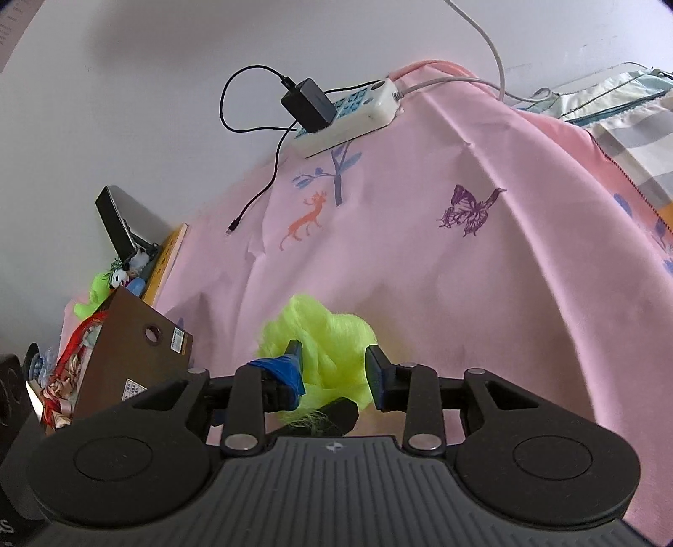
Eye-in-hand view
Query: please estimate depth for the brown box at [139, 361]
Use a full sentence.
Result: Relative to the camera, the brown box at [139, 361] sits at a depth of 261 mm.
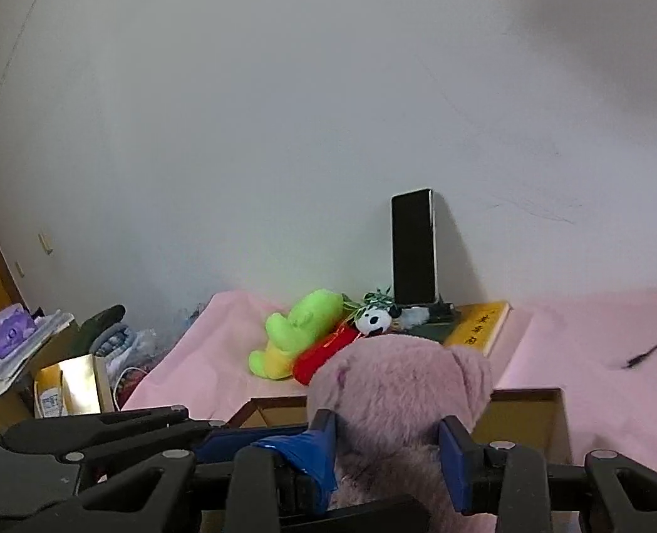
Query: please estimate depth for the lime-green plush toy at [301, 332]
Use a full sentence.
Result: Relative to the camera, the lime-green plush toy at [301, 332] sits at a depth of 737 mm.
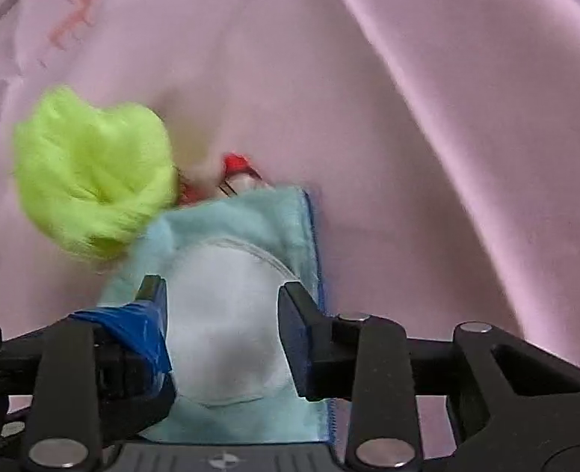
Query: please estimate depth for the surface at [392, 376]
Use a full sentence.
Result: Relative to the camera, the surface at [392, 376] sits at a depth of 80 mm.
